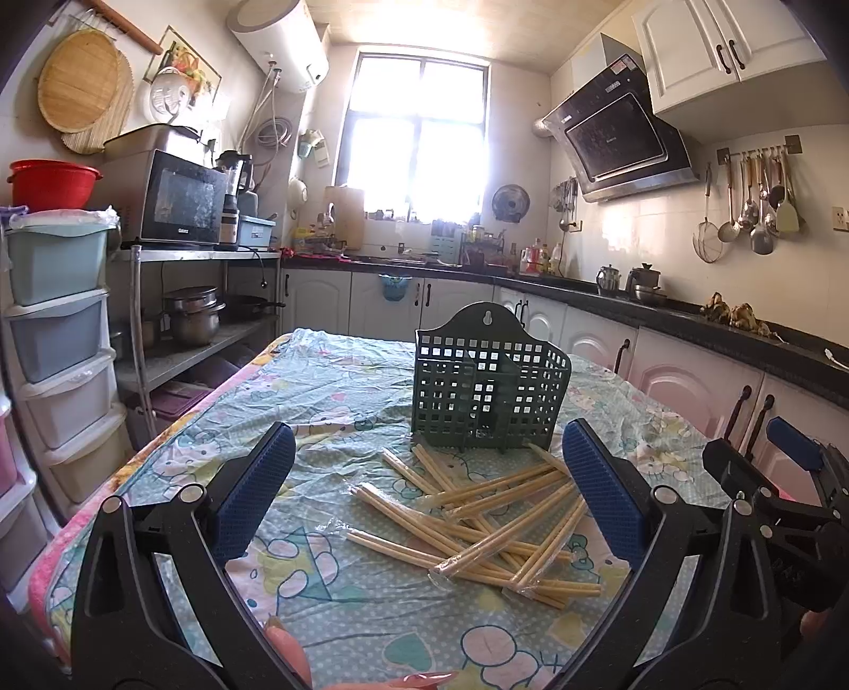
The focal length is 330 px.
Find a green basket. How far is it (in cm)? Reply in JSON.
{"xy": [487, 386], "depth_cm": 35.6}
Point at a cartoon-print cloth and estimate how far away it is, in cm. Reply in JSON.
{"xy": [366, 617], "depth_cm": 14.4}
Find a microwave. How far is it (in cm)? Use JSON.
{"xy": [166, 199], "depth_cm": 65.2}
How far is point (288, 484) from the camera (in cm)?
26.0
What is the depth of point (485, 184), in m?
2.251
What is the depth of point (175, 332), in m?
0.945
